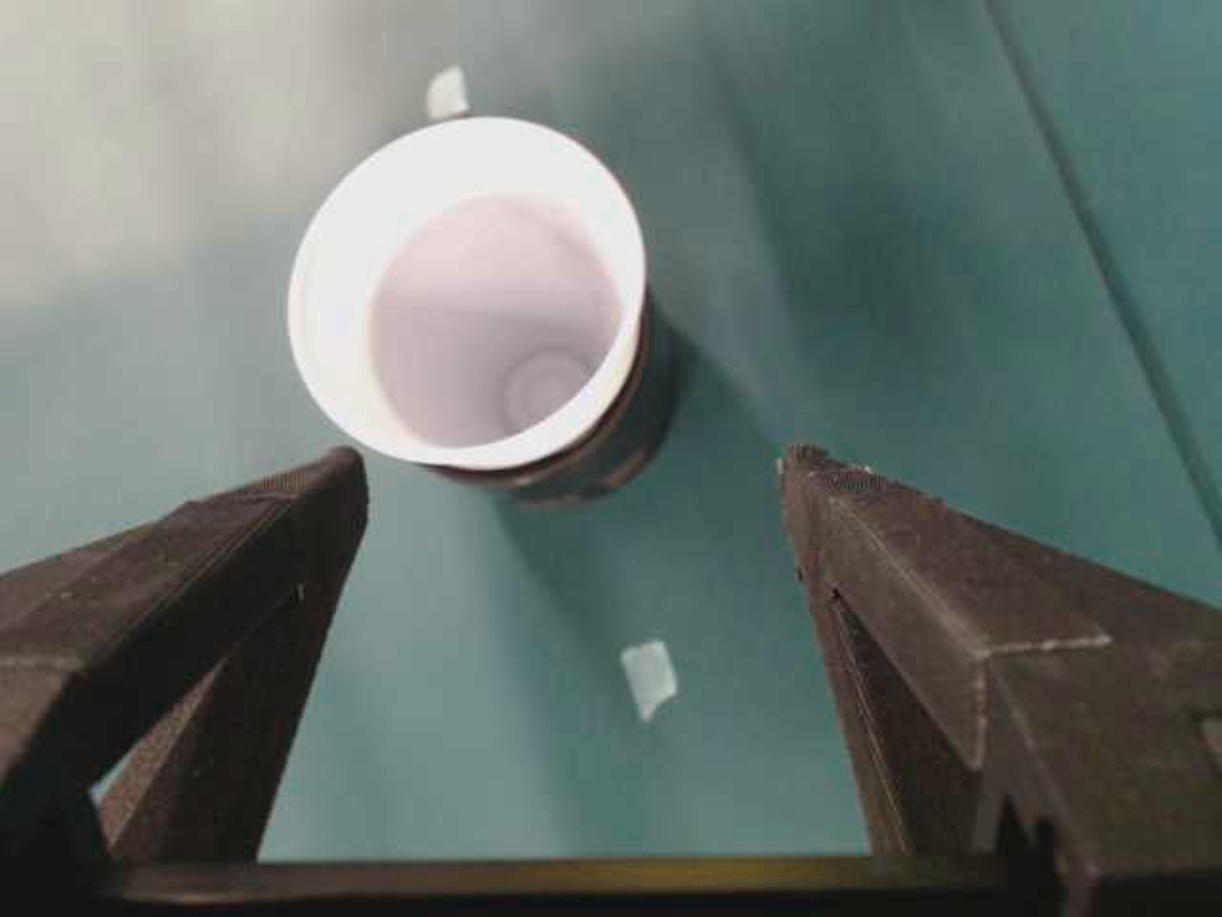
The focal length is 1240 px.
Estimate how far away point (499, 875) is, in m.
0.069
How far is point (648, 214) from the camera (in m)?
0.359
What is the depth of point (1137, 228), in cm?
33.2
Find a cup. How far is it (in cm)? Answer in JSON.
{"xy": [478, 333], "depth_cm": 33.1}
